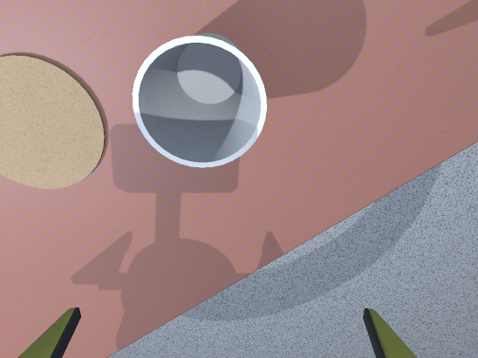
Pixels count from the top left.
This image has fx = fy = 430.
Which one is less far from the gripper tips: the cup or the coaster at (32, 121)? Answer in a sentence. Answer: Of the cup and the coaster, the fingers are closer to the cup.
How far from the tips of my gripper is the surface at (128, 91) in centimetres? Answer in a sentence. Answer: The gap from the gripper tips to the surface at (128, 91) is around 20.0 centimetres.
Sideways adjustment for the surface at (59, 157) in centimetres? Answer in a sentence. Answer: The side-to-side move that centers the gripper on the surface at (59, 157) is 12.6 centimetres to the left.
